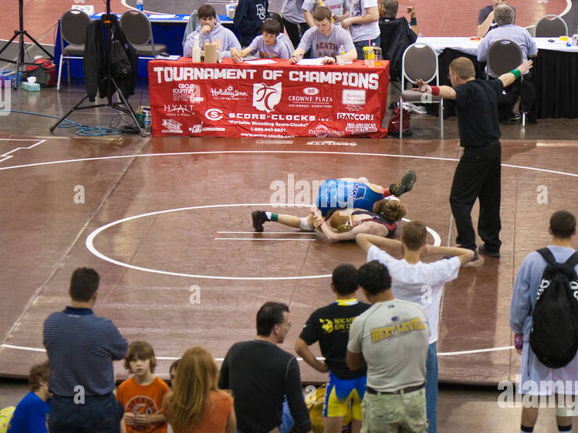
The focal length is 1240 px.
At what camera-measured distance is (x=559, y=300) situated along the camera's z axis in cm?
760

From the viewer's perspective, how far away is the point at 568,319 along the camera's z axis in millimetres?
7603

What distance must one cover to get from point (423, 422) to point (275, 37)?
9.50 metres

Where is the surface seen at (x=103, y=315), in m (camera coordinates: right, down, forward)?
(-1.58, 0.84, 10.53)

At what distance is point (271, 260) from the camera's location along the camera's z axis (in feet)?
38.0

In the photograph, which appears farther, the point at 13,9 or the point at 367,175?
the point at 13,9

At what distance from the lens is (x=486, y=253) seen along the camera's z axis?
11628 millimetres

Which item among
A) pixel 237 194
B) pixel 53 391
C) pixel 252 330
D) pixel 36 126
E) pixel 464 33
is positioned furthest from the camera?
pixel 464 33

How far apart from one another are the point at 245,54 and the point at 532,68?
3855 millimetres

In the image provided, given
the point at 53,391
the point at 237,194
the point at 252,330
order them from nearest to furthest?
1. the point at 53,391
2. the point at 252,330
3. the point at 237,194

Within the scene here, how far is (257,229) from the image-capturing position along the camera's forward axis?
1220 cm

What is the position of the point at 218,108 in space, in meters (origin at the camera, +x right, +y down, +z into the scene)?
(-0.90, -1.38, 15.76)

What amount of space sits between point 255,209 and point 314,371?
11.9 feet

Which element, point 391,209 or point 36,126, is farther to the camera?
point 36,126

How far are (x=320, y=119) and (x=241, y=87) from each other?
1.08m

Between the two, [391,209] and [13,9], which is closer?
[391,209]

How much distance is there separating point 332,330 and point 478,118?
13.7 feet

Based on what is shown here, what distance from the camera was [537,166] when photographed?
46.6 feet

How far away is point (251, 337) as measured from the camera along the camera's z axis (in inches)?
392

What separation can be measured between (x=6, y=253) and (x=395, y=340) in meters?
5.98

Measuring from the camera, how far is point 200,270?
11348 millimetres

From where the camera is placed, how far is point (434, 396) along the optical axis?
308 inches

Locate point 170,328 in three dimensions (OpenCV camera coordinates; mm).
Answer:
(-978, 925, 10181)
